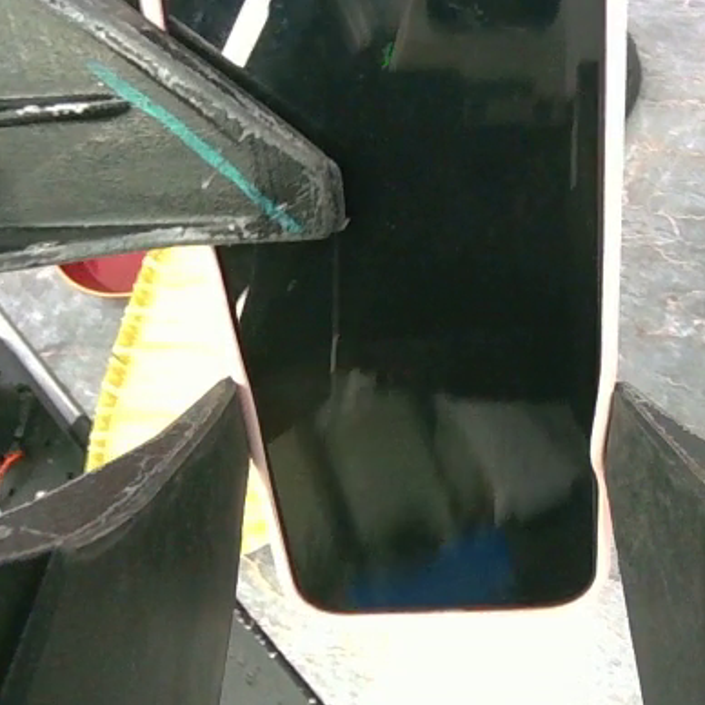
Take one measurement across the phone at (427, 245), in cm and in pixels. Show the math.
True span ≈ 6.9 cm
Edge pixels: (219, 260), (617, 232)
Apparent span = √((617 - 219)² + (260 - 232)²) = 399 px
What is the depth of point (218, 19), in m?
0.109
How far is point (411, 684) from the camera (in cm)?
32.5
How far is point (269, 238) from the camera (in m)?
0.116
